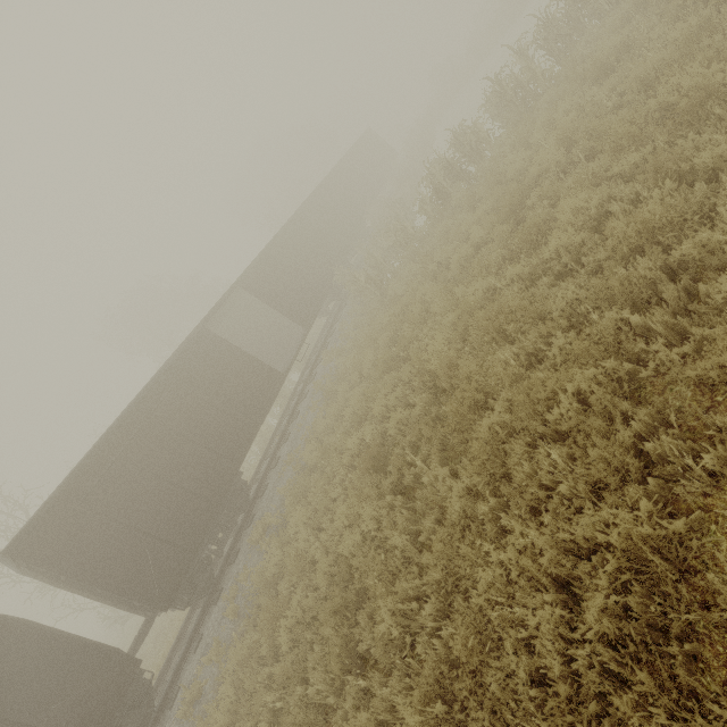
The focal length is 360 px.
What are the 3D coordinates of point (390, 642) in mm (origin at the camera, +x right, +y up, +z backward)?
(313, -3273, -4266)

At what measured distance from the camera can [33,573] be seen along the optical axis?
9.42m

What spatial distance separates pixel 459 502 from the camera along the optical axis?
4.47 metres

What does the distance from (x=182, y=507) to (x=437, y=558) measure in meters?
8.24

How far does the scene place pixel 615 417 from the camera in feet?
12.2

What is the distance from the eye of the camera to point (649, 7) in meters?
7.88

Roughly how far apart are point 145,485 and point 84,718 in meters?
4.56

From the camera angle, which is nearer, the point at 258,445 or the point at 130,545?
the point at 130,545

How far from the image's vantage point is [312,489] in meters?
9.22

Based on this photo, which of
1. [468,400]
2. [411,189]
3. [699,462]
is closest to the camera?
[699,462]

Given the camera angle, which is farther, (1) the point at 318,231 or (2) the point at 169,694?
(1) the point at 318,231

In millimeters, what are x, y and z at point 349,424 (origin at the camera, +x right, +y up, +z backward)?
(-386, -1654, -9891)

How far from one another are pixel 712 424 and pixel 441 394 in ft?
13.3

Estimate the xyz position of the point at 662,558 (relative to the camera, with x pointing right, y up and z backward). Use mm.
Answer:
(2223, -1447, -2699)

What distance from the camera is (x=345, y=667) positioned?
4672 mm

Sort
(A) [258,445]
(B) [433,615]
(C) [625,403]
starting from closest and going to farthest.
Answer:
(C) [625,403]
(B) [433,615]
(A) [258,445]

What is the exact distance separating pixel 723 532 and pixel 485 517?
6.61 feet

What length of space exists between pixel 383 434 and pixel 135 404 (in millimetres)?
7540

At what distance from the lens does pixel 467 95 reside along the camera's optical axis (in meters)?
31.7

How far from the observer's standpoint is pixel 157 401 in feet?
36.2

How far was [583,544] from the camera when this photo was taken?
3061 mm

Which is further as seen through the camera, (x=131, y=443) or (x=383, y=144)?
(x=383, y=144)
